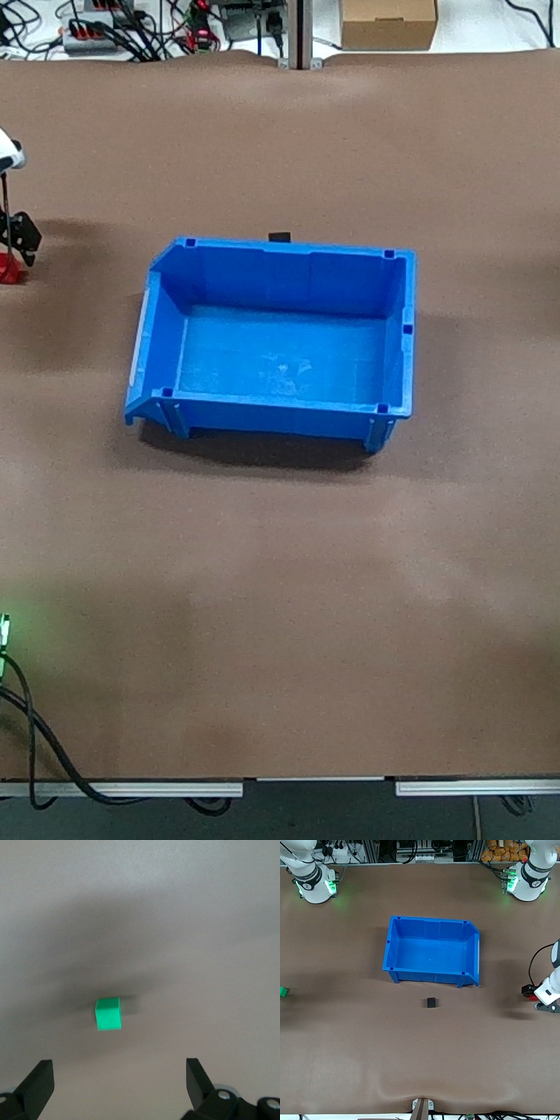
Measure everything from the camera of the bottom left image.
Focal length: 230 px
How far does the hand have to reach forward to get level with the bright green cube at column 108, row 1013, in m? About 0.171 metres along the axis.
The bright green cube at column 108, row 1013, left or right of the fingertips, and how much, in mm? 26 millimetres left.
